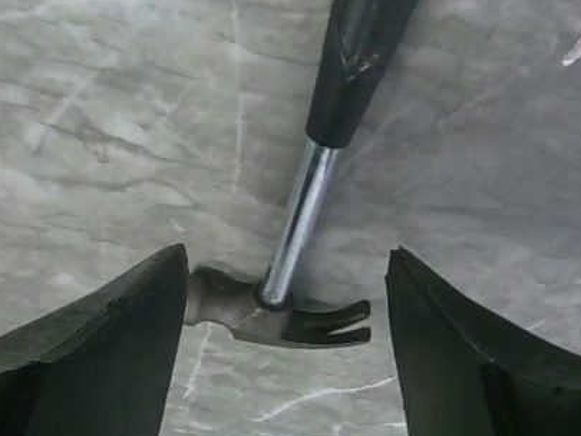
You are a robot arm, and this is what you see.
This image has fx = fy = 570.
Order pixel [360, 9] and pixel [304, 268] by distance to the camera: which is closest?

Pixel [360, 9].

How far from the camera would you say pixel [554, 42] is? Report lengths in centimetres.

12.9 centimetres.

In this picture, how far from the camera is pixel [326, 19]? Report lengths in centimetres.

13.4 centimetres.

